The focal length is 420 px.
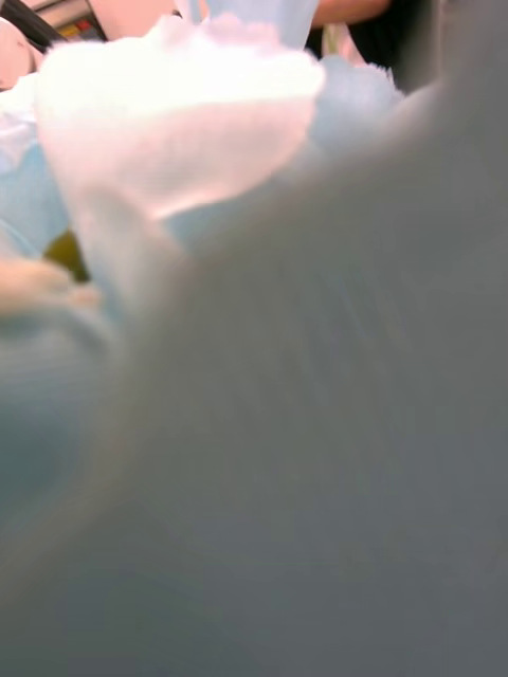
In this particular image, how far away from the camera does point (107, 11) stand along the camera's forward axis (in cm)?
181.6

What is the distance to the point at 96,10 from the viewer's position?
1800 mm
